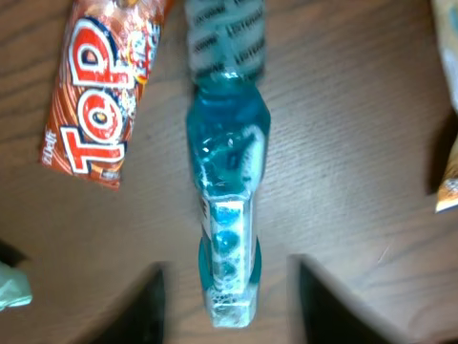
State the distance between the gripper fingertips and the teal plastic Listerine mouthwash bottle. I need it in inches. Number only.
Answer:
2.5
